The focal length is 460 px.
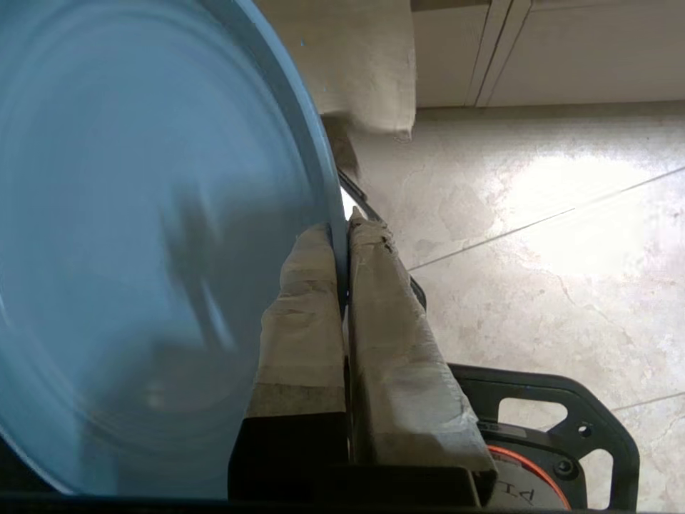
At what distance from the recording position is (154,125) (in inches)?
6.11

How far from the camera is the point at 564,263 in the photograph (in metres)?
0.771

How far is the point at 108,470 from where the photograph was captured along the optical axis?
17.1cm

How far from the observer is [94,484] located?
0.551 feet

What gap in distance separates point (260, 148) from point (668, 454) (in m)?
0.898

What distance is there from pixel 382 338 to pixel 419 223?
2.391 feet

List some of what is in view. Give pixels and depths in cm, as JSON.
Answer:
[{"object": "light-blue plate", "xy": [116, 235], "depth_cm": 17.3}]

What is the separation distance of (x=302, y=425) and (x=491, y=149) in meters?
0.767

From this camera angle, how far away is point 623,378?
0.771m

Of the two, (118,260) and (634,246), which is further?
(634,246)

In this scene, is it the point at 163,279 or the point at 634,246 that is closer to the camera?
the point at 163,279

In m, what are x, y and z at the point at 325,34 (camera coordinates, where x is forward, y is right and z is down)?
(0.387, -0.016, -0.188)

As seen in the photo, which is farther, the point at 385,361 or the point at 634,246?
the point at 634,246

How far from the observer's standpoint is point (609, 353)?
771mm

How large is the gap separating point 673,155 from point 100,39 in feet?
2.694

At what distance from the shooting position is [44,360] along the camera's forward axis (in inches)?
7.12

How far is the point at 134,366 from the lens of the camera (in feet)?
0.589

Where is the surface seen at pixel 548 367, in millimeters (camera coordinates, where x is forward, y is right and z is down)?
(801, 344, 185)
